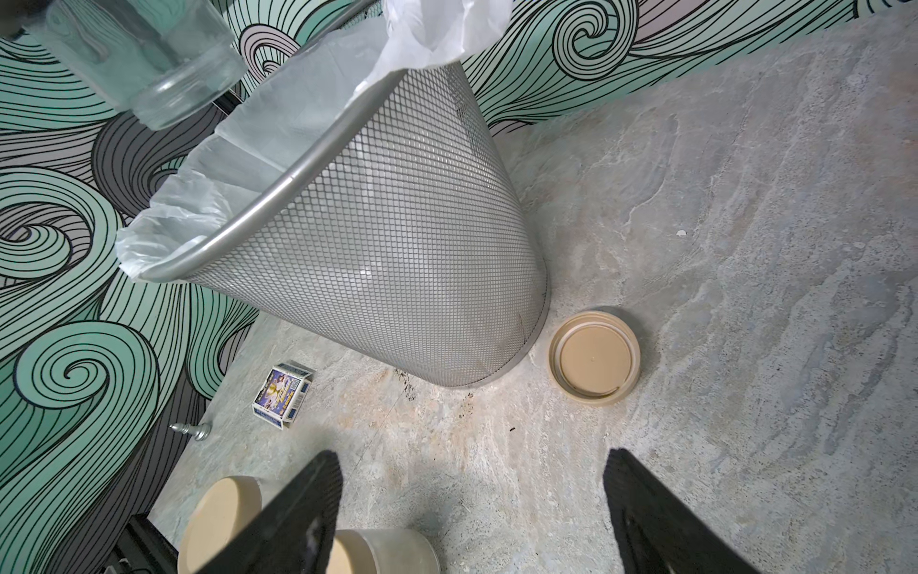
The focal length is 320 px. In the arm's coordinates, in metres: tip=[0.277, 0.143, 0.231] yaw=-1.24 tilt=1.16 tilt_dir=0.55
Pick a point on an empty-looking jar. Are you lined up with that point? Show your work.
Empty-looking jar: pixel (143, 60)
Going straight down, the gripper lands at: (599, 517)
Gap right in the picture ≈ -0.169 m
Gap up in the picture ≈ 0.204 m
Picture right, in the arm's axes = (cos(yaw), sin(yaw)) = (cos(-1.24), sin(-1.24)) = (0.325, -0.946)
Picture up, in the arm's axes = (-sin(yaw), cos(yaw)) = (0.946, 0.325)
Move = gap right · picture right + gap up · picture up = -0.169 · (0.325, -0.946) + 0.204 · (0.946, 0.325) = (0.138, 0.226) m
Goal = tip + move = (0.277, 0.143) + (0.138, 0.226) = (0.415, 0.369) m
Length of the move = √(0.138² + 0.226²) = 0.265 m
Lined up (within 0.02 m)? 0.265 ≥ 0.02, so no
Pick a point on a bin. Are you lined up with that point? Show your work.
Bin: pixel (397, 224)
Going straight down, the gripper lands at: (599, 517)
Gap right in the picture ≈ -0.045 m
Gap up in the picture ≈ 0.116 m
Picture right, in the arm's axes = (cos(yaw), sin(yaw)) = (cos(-1.24), sin(-1.24)) = (0.325, -0.946)
Picture up, in the arm's axes = (-sin(yaw), cos(yaw)) = (0.946, 0.325)
Move = gap right · picture right + gap up · picture up = -0.045 · (0.325, -0.946) + 0.116 · (0.946, 0.325) = (0.095, 0.080) m
Goal = tip + move = (0.277, 0.143) + (0.095, 0.080) = (0.372, 0.223) m
Length of the move = √(0.095² + 0.080²) = 0.124 m
Lined up (within 0.02 m)? 0.124 ≥ 0.02, so no
